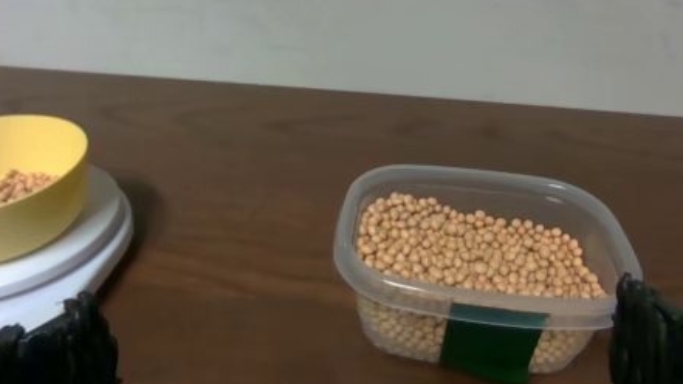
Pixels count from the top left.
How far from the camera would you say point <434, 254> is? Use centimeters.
29
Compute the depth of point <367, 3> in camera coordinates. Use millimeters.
548
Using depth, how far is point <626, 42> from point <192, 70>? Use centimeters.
51
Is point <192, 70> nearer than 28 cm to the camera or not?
no
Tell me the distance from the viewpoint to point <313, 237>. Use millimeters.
384
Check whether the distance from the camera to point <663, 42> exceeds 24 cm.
yes
